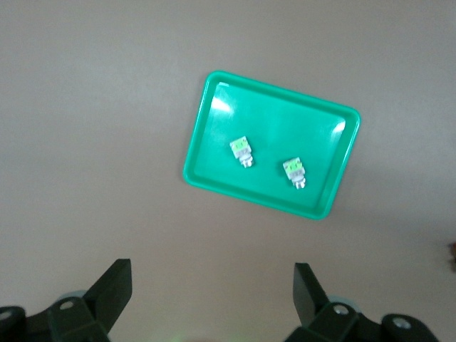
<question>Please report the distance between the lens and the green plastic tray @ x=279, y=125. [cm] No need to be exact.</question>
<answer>61 cm</answer>
